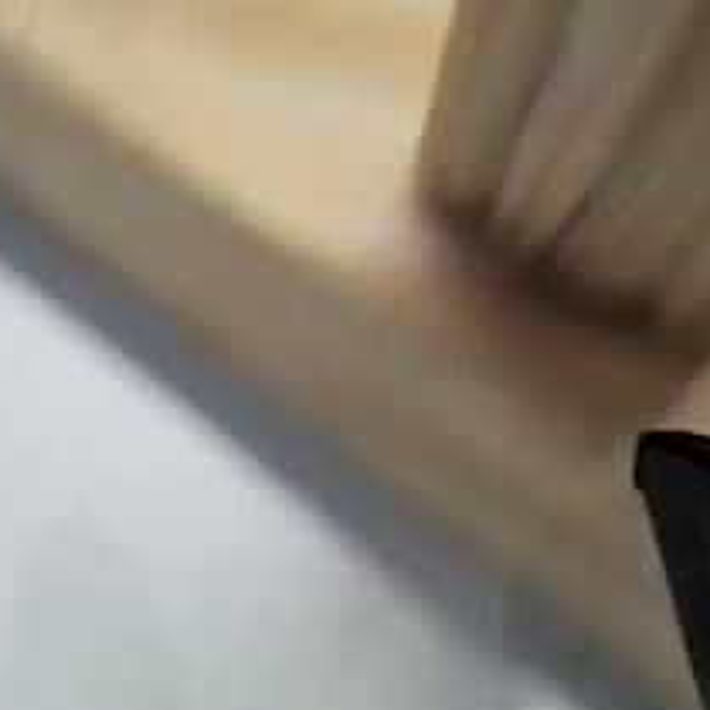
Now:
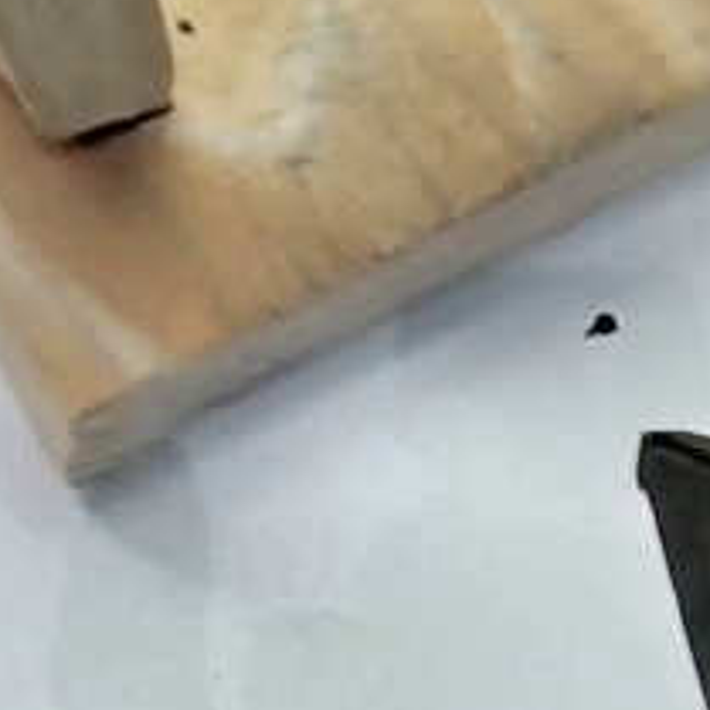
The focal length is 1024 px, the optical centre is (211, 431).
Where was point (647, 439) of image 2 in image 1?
on the gripper
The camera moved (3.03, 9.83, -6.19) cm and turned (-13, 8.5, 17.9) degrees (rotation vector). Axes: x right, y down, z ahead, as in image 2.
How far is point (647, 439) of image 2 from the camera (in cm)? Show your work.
Same point in image 1: it moves with the camera, so can't triangulate
Depth ≈ 9.9 cm
